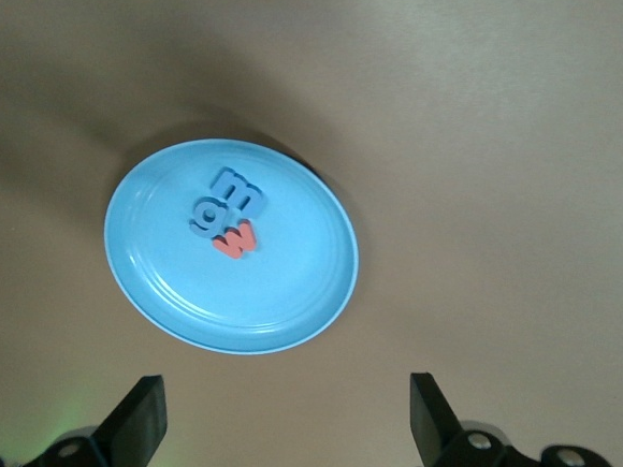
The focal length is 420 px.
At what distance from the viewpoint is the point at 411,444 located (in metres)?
0.457

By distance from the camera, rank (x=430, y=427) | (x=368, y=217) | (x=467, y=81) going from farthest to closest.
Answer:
(x=368, y=217) → (x=467, y=81) → (x=430, y=427)

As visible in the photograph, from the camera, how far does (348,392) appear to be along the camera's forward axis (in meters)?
0.421

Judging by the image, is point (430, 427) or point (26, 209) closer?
point (430, 427)

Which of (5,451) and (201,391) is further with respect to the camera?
(5,451)

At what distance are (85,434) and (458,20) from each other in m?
0.554

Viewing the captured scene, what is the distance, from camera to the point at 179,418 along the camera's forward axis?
0.457 metres

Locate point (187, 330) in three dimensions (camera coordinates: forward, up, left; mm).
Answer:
(369, -85, 110)

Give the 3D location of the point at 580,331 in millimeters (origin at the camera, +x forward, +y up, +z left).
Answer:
(367, -87, -240)

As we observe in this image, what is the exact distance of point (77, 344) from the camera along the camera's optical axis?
0.411 m

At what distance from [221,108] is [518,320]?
0.305 m

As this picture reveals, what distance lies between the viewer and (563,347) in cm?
37.7

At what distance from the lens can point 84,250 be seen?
357 millimetres

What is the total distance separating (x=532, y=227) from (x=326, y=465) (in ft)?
1.165

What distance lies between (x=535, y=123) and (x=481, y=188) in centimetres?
5.6

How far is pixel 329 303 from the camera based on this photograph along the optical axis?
34.9 cm

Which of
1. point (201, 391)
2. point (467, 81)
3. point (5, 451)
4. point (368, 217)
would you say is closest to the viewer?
point (467, 81)

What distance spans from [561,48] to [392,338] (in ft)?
0.860

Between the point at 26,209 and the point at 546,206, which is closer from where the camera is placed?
the point at 546,206

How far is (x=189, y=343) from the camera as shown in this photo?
14.41 inches

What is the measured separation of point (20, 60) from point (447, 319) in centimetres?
38.5

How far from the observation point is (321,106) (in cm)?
28.6

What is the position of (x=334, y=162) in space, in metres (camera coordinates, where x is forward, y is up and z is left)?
(0.305, 0.052, -0.017)
